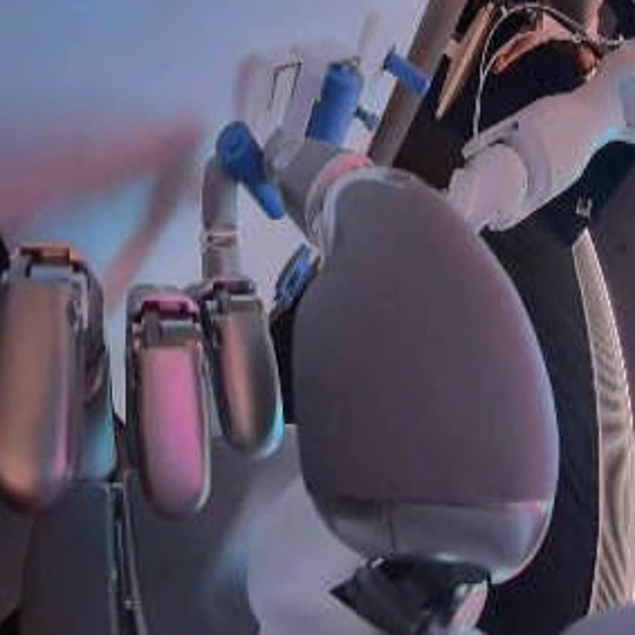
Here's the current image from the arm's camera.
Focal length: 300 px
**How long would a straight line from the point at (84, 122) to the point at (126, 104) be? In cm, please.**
roughly 1.5 centimeters

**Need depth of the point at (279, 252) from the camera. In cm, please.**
Maybe 30.4 centimeters.

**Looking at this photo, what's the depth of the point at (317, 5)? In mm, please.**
117 millimeters from the camera.

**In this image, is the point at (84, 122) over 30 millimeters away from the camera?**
yes

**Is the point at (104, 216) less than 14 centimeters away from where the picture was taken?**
yes

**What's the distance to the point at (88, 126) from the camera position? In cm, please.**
Around 6.5 centimeters.

